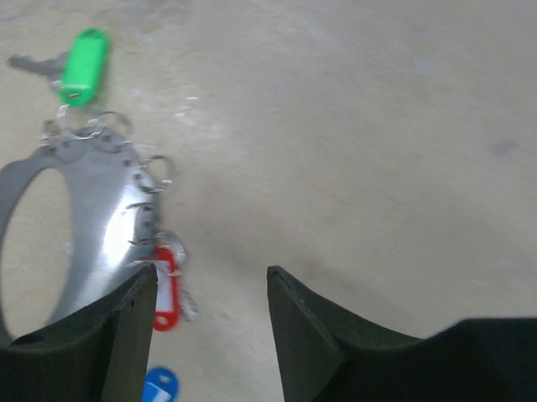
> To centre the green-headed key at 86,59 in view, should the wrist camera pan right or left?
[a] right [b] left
b
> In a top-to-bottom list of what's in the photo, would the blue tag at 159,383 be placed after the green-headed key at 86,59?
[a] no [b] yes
b
